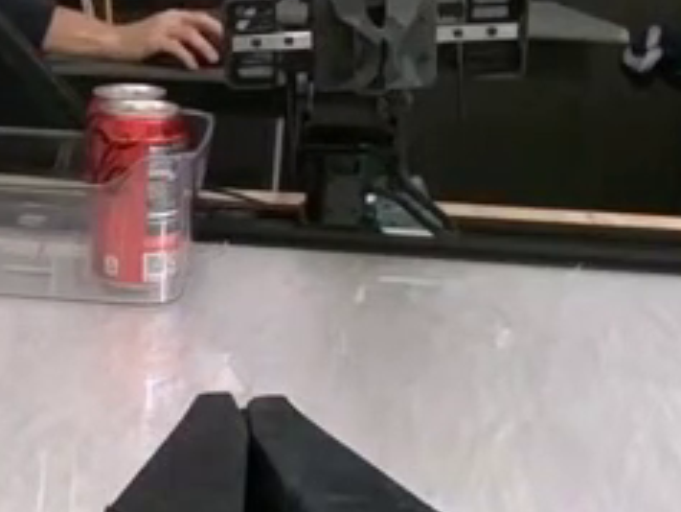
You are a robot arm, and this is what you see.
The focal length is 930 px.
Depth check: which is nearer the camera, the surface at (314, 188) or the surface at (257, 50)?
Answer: The surface at (257, 50) is nearer.
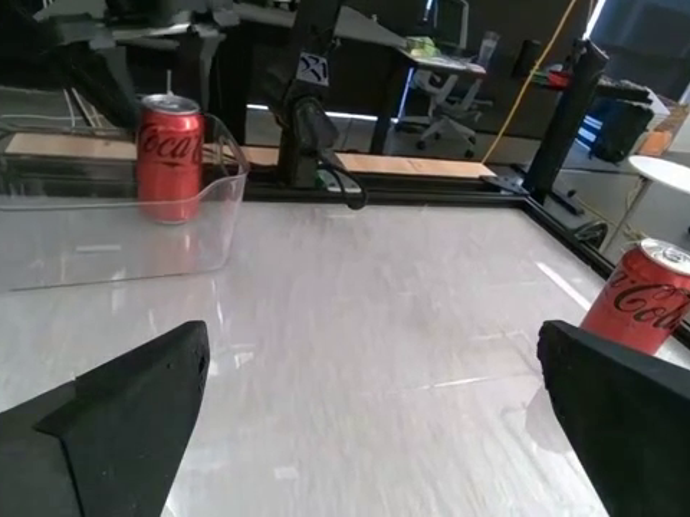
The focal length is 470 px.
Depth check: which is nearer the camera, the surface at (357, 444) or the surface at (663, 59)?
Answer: The surface at (357, 444) is nearer.
